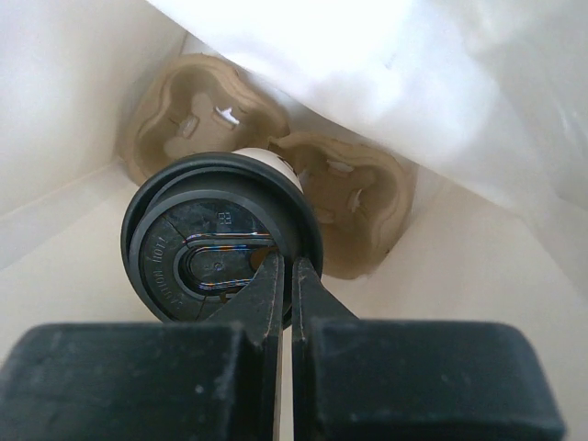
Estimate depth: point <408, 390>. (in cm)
Around 3.1 centimeters.

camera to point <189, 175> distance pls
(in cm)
Point <189, 175> sits about 14.6 centimeters away.

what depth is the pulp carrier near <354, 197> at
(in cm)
I'd estimate 29.4 centimeters.

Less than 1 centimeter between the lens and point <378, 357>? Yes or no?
No.

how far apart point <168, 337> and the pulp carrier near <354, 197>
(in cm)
It comes to 26.9 centimeters.

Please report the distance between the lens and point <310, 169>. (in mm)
Depth: 290 millimeters.

